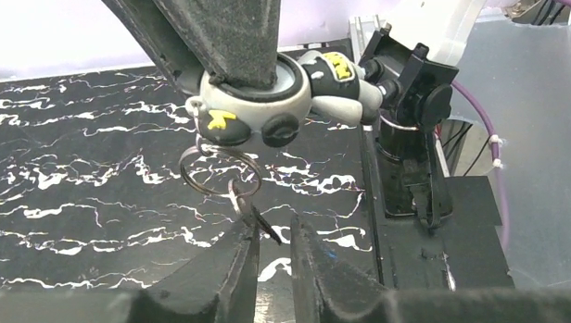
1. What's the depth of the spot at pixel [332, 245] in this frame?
Roughly 417 mm from the viewpoint.
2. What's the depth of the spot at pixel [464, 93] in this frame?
Roughly 510 mm from the viewpoint.
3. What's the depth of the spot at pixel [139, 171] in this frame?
Roughly 520 mm from the viewpoint.
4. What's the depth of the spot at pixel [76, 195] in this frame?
Roughly 506 mm from the viewpoint.
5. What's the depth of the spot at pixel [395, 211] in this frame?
Roughly 428 mm from the viewpoint.
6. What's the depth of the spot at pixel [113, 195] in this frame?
Roughly 498 mm from the viewpoint.
